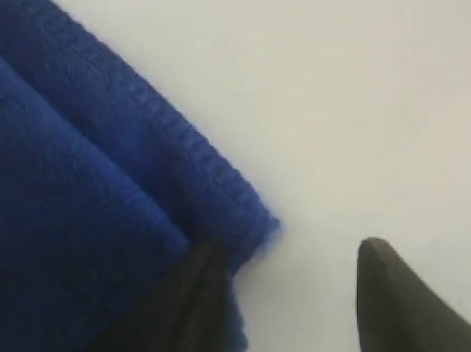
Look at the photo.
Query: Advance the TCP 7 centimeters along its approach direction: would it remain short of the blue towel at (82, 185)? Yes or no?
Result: No.
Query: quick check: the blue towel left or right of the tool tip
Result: Left.
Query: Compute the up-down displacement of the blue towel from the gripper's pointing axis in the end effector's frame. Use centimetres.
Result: 1.1 centimeters up.
